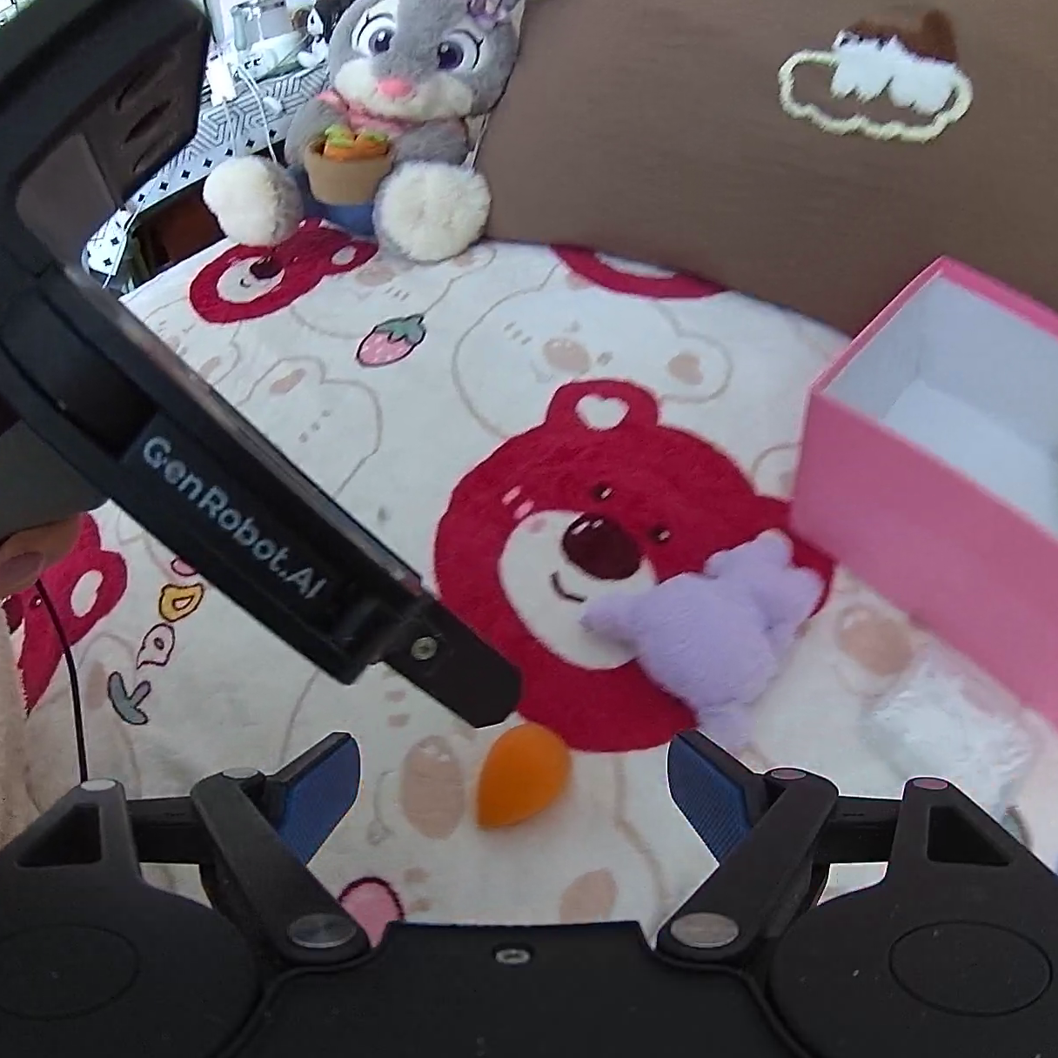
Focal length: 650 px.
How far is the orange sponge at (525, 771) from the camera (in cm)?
30.0
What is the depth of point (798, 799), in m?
0.086
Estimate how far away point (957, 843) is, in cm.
6.9
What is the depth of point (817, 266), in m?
0.408
